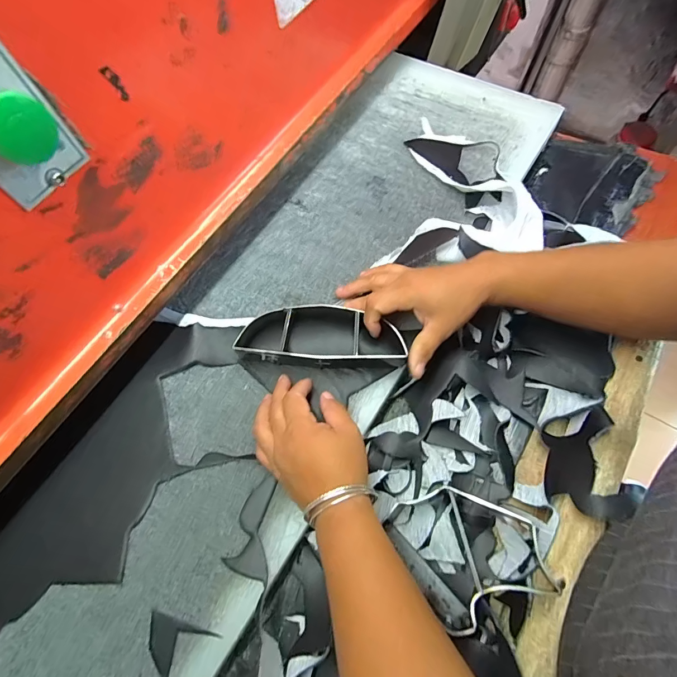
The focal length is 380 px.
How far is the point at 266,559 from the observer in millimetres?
345

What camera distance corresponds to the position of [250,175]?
0.444 metres

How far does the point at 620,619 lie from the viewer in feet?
0.603

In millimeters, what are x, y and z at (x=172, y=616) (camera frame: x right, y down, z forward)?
(-145, 243, 329)

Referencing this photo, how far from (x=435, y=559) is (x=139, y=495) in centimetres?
29.5

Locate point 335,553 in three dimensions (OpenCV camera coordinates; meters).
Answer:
(-0.002, 0.159, 0.277)

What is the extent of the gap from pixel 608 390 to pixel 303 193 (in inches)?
17.24

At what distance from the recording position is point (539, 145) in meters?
0.544

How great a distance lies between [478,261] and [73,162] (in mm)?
359

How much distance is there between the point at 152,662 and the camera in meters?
0.318

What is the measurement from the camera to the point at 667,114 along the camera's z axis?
1493mm

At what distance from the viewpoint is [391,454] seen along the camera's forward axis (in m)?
0.392

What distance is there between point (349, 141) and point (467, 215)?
0.219 meters

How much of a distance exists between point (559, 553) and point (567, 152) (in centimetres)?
55.0

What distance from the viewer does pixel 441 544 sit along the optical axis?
356 millimetres

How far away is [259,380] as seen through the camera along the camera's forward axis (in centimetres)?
41.8

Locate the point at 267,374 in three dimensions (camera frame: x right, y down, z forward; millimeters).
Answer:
(-79, 40, 419)

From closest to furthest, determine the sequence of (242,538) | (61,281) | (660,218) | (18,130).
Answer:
1. (18,130)
2. (61,281)
3. (242,538)
4. (660,218)

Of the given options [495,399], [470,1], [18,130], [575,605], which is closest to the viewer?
[18,130]

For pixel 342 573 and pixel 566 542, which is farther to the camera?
pixel 566 542

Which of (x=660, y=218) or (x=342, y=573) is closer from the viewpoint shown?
(x=342, y=573)

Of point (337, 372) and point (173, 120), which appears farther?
point (337, 372)

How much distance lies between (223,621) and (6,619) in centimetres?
19.1
